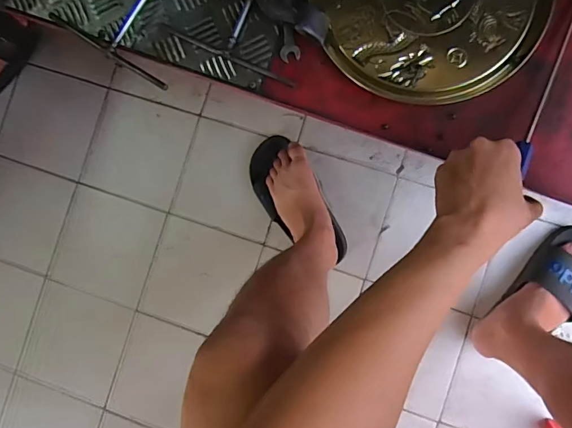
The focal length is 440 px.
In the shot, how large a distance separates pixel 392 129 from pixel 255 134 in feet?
1.35

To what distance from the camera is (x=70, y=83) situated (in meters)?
0.91

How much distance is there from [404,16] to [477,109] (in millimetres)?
135

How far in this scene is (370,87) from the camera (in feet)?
1.61

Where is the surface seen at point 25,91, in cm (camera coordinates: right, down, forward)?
(-53.1, -25.2, 93.0)

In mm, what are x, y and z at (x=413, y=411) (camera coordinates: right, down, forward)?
(237, 368, 826)

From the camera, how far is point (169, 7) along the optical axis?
534mm

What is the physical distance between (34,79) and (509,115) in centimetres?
89.8

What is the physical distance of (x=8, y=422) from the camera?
0.93 m

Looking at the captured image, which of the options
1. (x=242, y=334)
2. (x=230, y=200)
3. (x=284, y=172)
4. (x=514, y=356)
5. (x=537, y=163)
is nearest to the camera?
(x=242, y=334)

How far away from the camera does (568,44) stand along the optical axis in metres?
0.45

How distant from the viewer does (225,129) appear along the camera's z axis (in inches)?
33.97

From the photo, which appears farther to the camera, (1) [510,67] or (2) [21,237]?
(2) [21,237]

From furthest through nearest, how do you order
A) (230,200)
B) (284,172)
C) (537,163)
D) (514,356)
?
(230,200) → (284,172) → (514,356) → (537,163)

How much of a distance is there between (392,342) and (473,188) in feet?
0.50

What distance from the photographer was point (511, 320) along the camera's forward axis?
2.213 ft

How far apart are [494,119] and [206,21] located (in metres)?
0.35

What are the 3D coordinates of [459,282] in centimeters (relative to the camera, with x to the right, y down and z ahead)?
(12.2, 4.8, 30.5)

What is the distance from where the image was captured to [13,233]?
931mm

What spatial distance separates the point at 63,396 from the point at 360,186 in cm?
70.8

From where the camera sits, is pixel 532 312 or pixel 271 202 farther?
pixel 271 202

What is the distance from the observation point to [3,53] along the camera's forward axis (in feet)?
2.89

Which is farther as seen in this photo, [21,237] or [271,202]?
[21,237]
